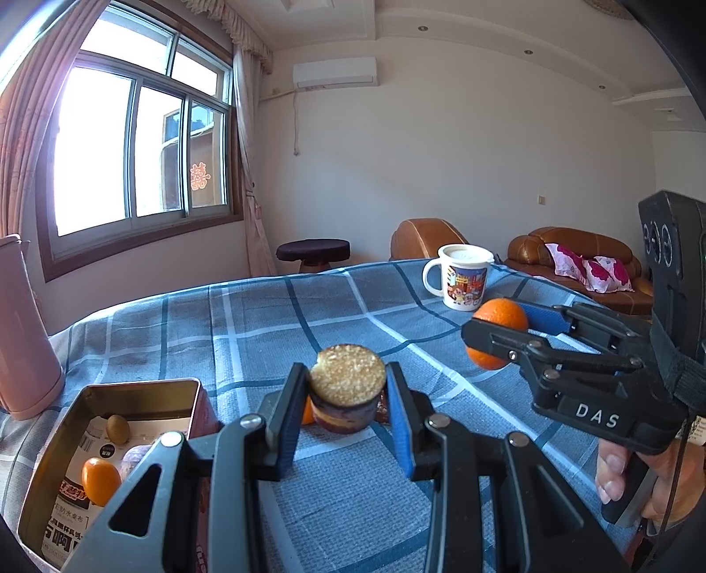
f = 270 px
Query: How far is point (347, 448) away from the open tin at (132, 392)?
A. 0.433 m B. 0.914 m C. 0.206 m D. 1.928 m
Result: C
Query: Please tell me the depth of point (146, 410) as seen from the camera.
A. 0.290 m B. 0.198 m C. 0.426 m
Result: B
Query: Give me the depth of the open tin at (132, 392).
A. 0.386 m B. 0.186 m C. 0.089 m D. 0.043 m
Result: B
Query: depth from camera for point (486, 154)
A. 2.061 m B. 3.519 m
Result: A
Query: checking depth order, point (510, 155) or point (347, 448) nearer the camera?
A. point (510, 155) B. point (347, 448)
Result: B
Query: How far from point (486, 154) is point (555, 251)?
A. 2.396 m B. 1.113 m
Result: B
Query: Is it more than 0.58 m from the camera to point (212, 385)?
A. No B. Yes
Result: A
